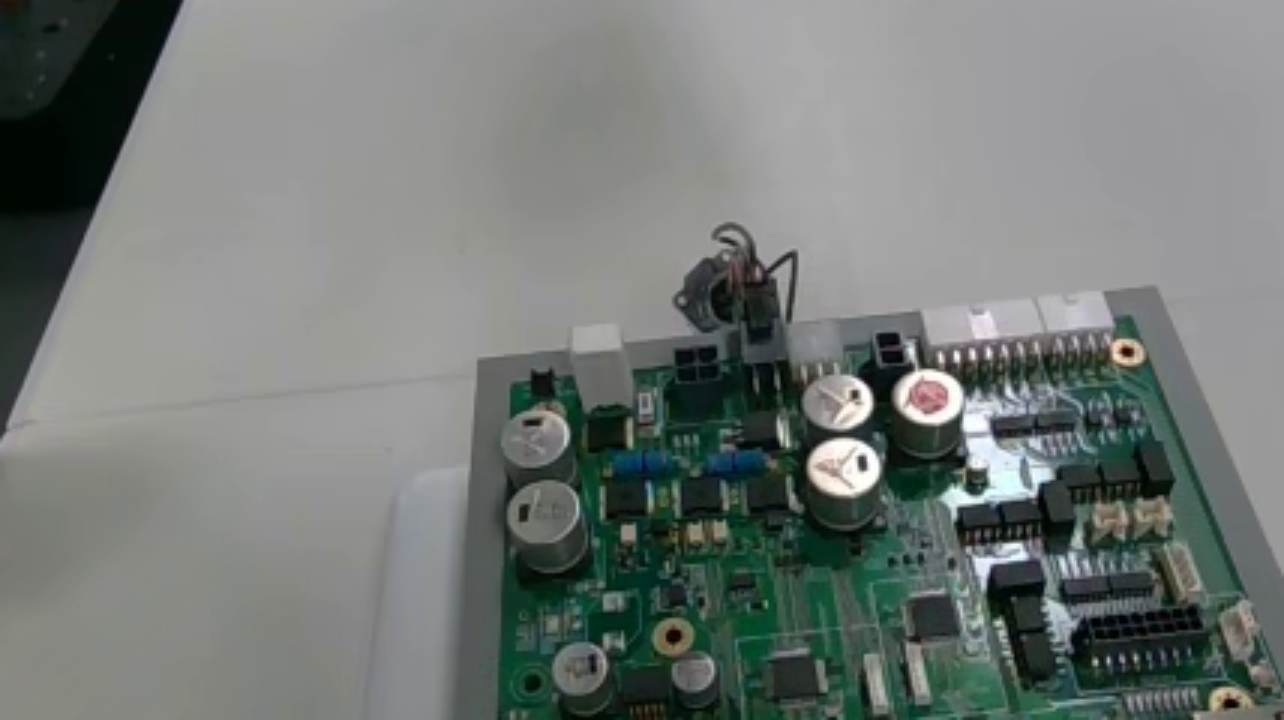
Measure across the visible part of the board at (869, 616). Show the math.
Real span ~ 17.0 cm
Edges: (498, 653), (1238, 580)
Span in pixels = sqrt((1238 - 498)**2 + (653 - 580)**2) = 744 px
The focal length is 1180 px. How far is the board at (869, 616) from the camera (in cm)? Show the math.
Distance = focal length * real span / span in pixels = 1180 * 17.0 / 744 = 27.0 cm
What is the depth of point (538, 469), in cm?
28.8
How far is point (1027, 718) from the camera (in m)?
0.25
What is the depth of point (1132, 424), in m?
0.30
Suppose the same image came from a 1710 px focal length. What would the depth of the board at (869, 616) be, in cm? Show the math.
Distance = focal length * real span / span in pixels = 1710 * 17.0 / 744 = 39.1 cm
